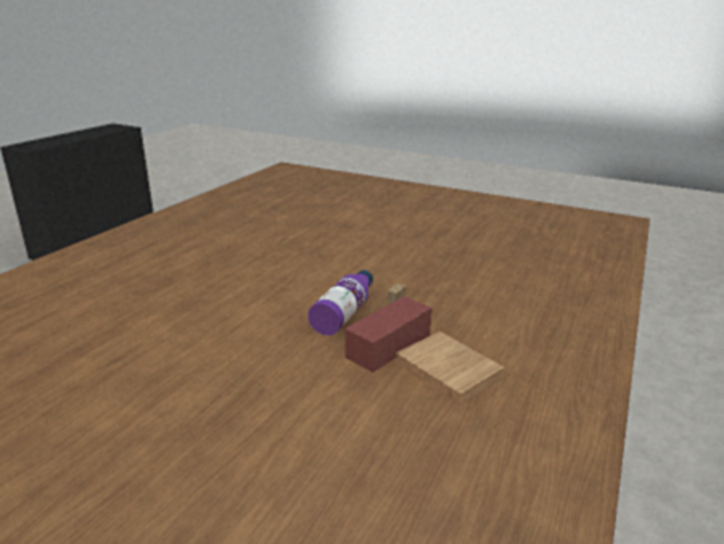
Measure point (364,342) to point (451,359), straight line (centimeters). 11.7
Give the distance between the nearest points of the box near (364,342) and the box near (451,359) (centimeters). 1.0
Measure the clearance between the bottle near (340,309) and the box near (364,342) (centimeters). 3.9
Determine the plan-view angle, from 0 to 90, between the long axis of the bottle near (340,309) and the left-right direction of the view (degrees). 66
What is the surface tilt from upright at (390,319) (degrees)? 89
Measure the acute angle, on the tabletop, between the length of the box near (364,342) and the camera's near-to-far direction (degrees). 43
